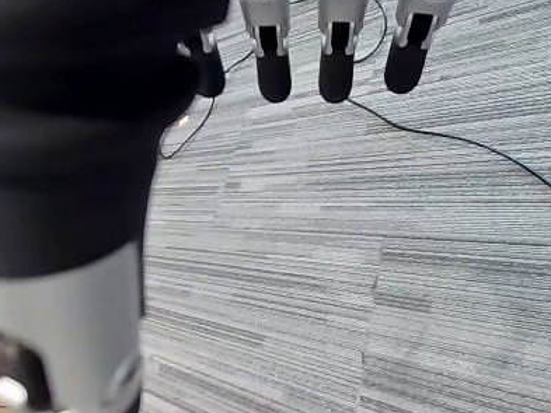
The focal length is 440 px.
In terms of distance to the camera, which is greater: the point at 332,325 or the point at 218,385? Reply in plain English. Out of the point at 332,325 and the point at 218,385, the one further from the camera is the point at 218,385.
Between the point at 332,325 and the point at 544,219, what's the distance? Reply in plain English. The distance of the point at 332,325 from the point at 544,219 is about 34.6 cm.
Can you tell how far the point at 150,290 is from the camera? Reply in plain English. Seen from the camera, the point at 150,290 lies at a depth of 105.6 cm.
What's the spatial distance between the point at 62,360 and the point at 150,290? Reply in plain English. The actual distance between the point at 62,360 and the point at 150,290 is close to 102.5 cm.
I'd like to know which is nearer the camera: the point at 62,360 or the point at 27,87. Reply in plain English. Of the point at 62,360 and the point at 27,87, the lower depth value goes to the point at 27,87.
Looking at this photo, would you say the point at 351,111 is nearer to the camera than the point at 544,219? Return a boolean. False
Find the distance between the point at 27,87 and the point at 351,111. Reply in plain English. The point at 27,87 and the point at 351,111 are 80.2 cm apart.
